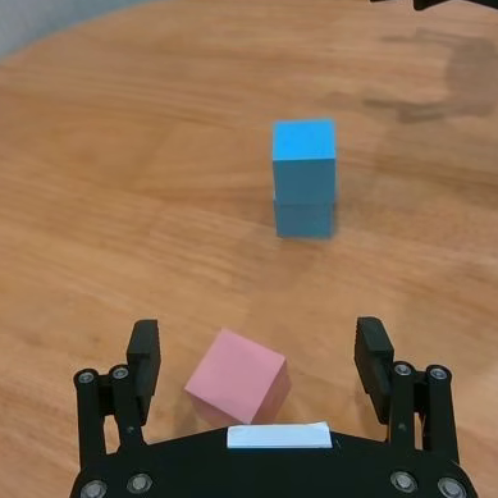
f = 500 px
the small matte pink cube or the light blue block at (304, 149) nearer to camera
The small matte pink cube, by the look of it.
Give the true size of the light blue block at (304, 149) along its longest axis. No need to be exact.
close to 0.04 meters
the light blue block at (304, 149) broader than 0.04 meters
No
